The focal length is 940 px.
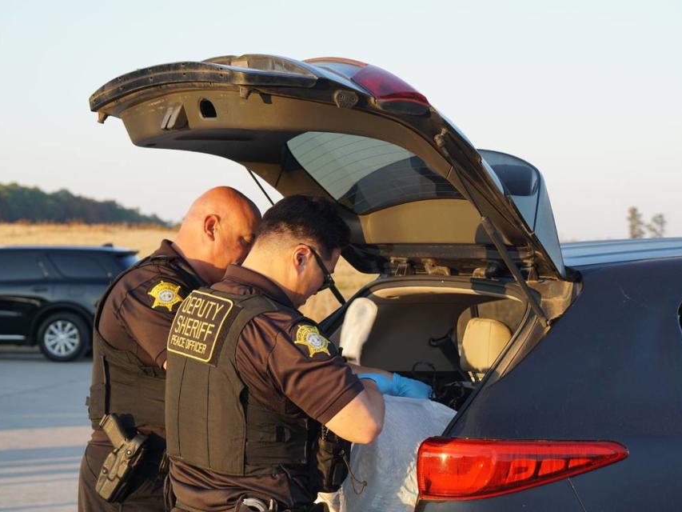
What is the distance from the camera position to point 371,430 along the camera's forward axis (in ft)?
7.66

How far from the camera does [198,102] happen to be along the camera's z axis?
242 centimetres

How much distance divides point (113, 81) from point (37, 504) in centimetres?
402

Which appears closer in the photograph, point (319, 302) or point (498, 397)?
point (498, 397)

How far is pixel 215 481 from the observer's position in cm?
248

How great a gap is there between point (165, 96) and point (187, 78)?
24cm

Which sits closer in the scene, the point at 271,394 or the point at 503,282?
the point at 271,394

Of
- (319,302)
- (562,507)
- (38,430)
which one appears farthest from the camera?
(319,302)

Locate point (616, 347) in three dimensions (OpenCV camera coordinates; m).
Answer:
(0.70, 0.23, 2.40)

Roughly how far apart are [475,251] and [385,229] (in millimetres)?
505

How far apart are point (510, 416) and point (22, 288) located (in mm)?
12028

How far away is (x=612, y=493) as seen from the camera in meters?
2.26

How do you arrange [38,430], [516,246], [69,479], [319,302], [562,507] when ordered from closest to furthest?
[562,507] < [516,246] < [69,479] < [38,430] < [319,302]

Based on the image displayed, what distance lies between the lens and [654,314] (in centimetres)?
245

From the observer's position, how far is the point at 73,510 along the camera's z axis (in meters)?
5.72

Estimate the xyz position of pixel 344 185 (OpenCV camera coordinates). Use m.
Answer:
(0.01, -0.25, 3.35)

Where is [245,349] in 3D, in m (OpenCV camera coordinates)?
(-0.24, 0.24, 2.37)

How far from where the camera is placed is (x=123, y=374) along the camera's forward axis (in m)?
3.07

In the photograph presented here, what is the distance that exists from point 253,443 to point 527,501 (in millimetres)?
700

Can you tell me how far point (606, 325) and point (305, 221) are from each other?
837mm

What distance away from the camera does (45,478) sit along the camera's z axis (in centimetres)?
646

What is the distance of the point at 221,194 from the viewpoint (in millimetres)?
3206

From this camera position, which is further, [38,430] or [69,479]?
[38,430]
